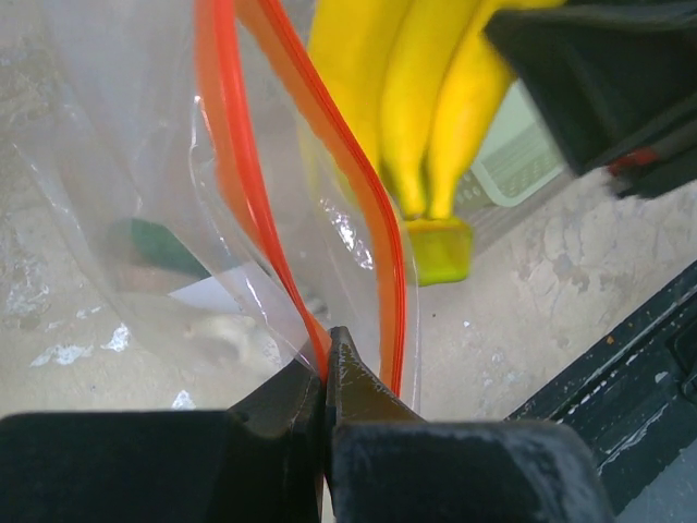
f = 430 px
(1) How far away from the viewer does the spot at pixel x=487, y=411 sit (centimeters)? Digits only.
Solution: 39.4
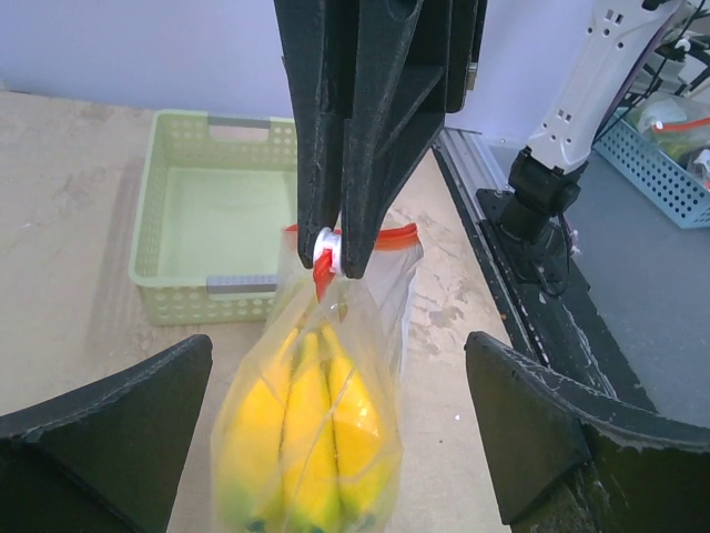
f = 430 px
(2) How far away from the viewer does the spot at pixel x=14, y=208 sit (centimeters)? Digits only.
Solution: 49.8
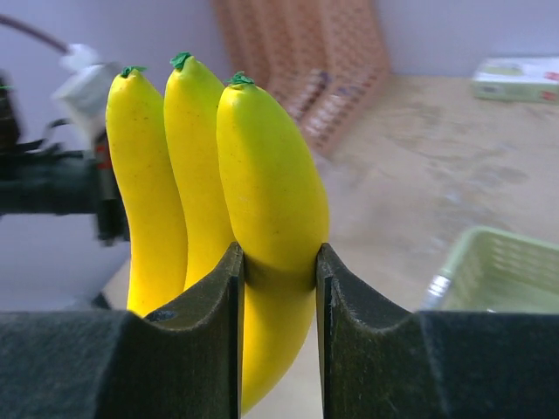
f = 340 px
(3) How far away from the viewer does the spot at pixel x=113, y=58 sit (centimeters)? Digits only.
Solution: 65.8
